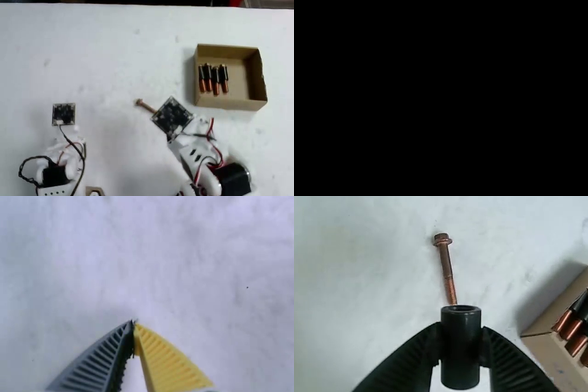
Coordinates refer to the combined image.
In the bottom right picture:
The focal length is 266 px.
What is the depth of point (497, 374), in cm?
9.6
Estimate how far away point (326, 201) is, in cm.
26.0
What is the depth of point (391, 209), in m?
0.28
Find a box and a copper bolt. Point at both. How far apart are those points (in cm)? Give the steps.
Box: pixel (557, 357), depth ≈ 25.6 cm
Copper bolt: pixel (445, 265), depth ≈ 27.6 cm
Gap across the image ≈ 14.2 cm
Depth gap = 27.6 − 25.6 = 2.0 cm
Total distance = √(gap across the image² + depth gap²) = √(14.2² + 2.0²) = 14.3 cm
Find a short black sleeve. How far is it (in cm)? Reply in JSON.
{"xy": [459, 354], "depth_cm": 12.2}
